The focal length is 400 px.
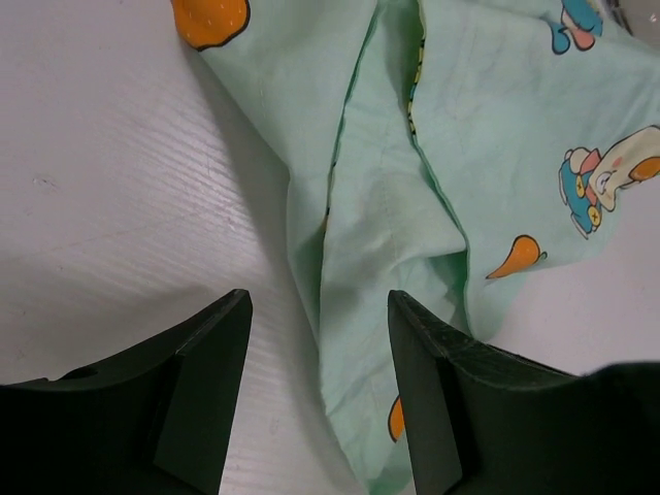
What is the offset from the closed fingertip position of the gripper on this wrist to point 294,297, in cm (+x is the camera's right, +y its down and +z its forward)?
(-1.1, 0.4, 3.1)

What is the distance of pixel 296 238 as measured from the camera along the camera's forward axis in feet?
0.530

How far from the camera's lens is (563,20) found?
0.196 metres

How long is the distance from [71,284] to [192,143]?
0.209 feet

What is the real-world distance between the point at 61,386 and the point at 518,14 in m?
0.213

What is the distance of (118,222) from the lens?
0.138m

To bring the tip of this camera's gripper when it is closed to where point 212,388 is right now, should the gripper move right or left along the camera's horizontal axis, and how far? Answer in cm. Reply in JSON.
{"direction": "left", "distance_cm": 2.5}

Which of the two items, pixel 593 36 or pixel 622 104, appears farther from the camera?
pixel 622 104

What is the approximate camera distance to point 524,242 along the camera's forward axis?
21.9 centimetres

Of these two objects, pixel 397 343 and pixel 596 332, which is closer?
pixel 397 343

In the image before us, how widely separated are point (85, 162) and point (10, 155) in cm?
1.9

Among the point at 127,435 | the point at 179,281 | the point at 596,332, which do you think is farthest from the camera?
the point at 596,332

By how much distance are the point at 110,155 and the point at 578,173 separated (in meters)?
0.277

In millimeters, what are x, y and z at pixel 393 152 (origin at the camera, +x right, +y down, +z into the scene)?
(28, -46, 183)

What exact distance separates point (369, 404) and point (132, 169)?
157mm

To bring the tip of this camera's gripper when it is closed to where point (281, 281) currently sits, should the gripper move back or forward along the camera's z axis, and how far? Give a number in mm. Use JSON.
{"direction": "forward", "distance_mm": 26}

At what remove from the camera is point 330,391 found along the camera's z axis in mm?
184

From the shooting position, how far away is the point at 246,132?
161 mm

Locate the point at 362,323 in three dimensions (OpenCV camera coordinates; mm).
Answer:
(13, 31, 180)

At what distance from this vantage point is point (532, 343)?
0.299 meters

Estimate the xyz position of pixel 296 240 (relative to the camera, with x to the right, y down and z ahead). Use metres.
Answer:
(-0.015, -0.005, 0.162)

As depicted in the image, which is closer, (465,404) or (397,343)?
(465,404)

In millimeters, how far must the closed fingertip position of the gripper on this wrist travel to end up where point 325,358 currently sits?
38

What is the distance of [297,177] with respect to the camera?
0.497 ft

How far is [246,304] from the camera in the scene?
14.4 centimetres

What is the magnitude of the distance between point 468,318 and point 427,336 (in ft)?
0.481

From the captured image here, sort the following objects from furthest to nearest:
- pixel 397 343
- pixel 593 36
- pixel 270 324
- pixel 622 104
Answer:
pixel 622 104, pixel 593 36, pixel 270 324, pixel 397 343
